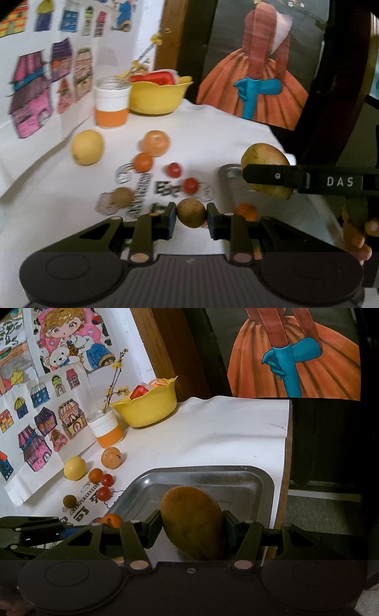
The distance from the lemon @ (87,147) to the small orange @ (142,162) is 3.5 inches.
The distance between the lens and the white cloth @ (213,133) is 17.1 inches.
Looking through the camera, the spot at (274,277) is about 1.7 inches away.
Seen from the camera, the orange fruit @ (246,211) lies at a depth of 8.3 inches.
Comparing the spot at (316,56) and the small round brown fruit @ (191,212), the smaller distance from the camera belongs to the small round brown fruit @ (191,212).
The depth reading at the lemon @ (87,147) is 9.1 inches.
